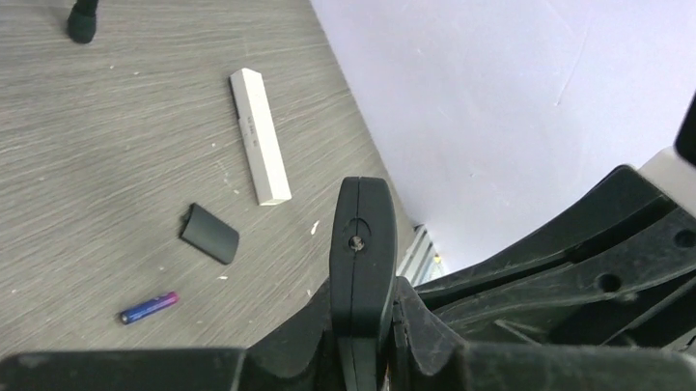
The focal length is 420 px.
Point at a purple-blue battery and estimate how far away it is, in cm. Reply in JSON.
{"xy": [156, 304], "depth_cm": 31.7}
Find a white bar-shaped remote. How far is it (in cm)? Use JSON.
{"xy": [256, 124], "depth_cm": 45.5}
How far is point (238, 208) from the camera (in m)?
0.431
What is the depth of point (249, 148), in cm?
46.1
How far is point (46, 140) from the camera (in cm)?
29.1
